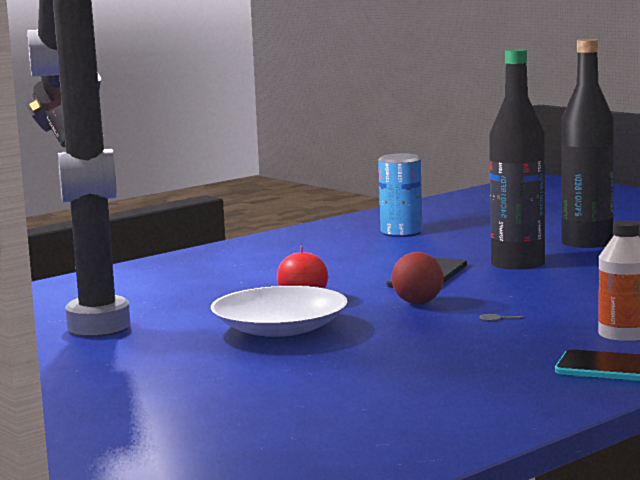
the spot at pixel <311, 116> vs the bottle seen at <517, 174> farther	The spot at pixel <311, 116>.
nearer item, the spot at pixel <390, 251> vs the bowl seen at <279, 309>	The bowl seen at <279, 309>.
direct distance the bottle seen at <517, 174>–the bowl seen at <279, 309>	0.40 m.
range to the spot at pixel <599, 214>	2.06 m.
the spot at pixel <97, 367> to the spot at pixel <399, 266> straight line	0.42 m.
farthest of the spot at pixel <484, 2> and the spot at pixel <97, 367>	The spot at pixel <484, 2>.
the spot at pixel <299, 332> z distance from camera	1.67 m.
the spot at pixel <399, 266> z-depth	1.79 m.
